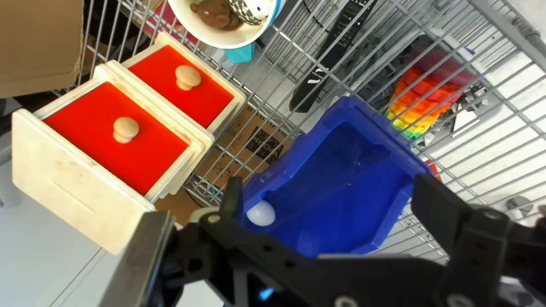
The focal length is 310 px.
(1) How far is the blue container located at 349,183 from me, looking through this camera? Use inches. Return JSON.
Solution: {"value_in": 17.8}
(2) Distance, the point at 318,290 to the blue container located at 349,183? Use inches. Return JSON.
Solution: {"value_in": 15.5}
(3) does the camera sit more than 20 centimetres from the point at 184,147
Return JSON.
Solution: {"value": true}
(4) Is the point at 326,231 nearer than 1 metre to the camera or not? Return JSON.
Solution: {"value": true}
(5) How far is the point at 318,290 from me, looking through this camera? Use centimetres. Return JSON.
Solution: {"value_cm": 7.3}
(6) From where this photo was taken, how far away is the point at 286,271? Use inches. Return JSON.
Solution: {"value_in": 3.2}
